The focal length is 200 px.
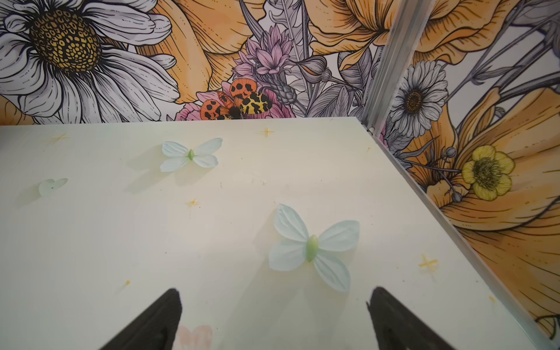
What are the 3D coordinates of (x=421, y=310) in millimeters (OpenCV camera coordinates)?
(136, 109, 180)

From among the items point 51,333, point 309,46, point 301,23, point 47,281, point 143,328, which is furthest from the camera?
point 309,46

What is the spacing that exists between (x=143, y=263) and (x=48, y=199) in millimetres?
182

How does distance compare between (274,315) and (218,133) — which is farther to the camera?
(218,133)

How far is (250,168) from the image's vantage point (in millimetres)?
309

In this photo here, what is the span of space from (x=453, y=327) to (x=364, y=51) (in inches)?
16.65

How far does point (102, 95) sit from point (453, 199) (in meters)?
0.633

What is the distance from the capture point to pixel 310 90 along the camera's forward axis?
0.427 meters

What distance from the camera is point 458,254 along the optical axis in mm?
221

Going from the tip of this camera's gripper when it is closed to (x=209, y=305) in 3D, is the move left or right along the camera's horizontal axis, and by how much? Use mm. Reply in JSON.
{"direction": "left", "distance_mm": 60}

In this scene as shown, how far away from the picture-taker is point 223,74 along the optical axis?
15.04 inches

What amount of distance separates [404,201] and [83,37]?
549mm

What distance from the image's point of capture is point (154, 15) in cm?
31.4

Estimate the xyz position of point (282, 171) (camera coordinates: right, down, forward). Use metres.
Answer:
(0.011, -0.016, 0.306)

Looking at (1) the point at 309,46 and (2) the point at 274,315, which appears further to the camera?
(1) the point at 309,46

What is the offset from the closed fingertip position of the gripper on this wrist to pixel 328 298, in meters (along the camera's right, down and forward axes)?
(0.050, 0.051, 0.090)

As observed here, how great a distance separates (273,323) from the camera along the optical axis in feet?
0.560

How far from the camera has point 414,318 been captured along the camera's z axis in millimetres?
70

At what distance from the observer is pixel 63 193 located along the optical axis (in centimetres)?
26.8

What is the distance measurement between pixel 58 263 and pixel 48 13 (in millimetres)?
349

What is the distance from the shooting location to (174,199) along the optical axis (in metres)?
0.262

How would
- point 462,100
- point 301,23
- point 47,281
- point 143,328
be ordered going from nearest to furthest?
point 143,328, point 47,281, point 462,100, point 301,23

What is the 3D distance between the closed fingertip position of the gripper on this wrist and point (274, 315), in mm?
100

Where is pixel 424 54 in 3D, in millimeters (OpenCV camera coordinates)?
(256, -205, 335)

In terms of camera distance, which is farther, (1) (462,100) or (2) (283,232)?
(1) (462,100)

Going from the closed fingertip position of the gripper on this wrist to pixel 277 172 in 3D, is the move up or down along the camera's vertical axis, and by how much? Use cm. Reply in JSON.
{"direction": "up", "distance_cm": 6.6}

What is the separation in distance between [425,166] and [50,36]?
2.124 ft
